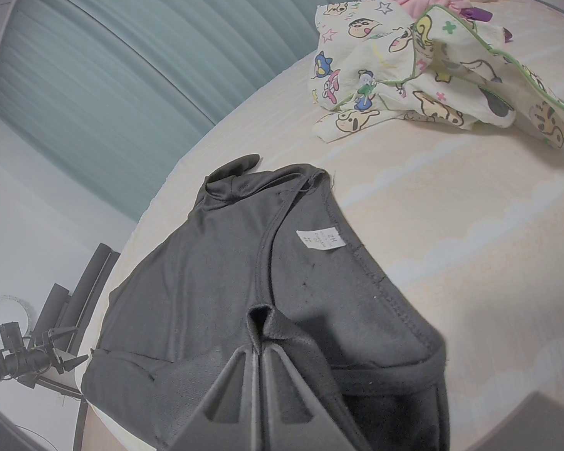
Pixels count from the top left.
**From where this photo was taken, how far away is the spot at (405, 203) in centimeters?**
13.2 centimetres.

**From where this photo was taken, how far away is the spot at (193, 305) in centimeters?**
19.2 centimetres.

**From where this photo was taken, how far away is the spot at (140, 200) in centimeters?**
190.9 centimetres.

